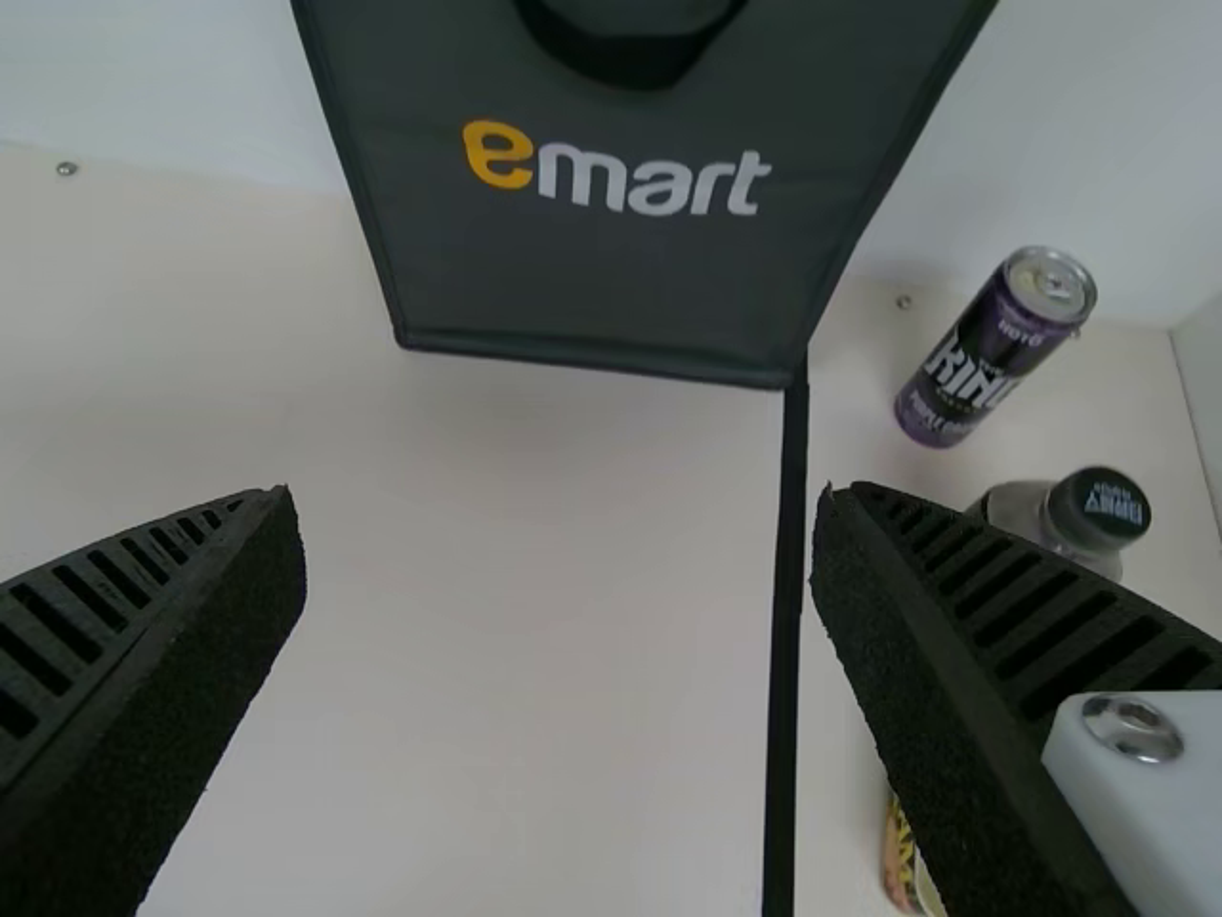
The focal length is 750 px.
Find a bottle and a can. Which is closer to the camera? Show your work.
Bottle: at (1093, 514), depth: about 34.3 cm
Can: at (1037, 297), depth: about 42.1 cm
Depths: 34.3 < 42.1
Closer: bottle
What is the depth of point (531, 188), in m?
0.385
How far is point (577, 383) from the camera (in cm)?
54.8
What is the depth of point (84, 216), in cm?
58.5
